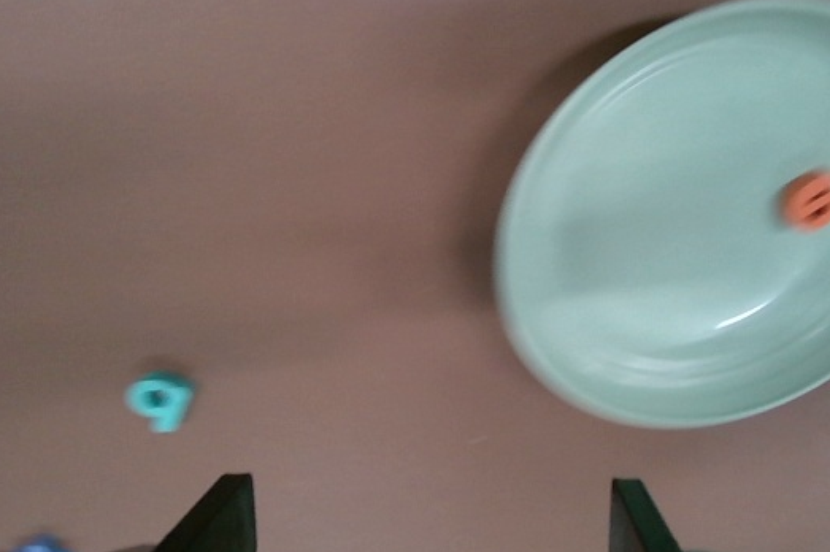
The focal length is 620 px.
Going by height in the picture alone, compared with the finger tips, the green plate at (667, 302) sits higher.
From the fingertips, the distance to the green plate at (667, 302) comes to 0.17 m.
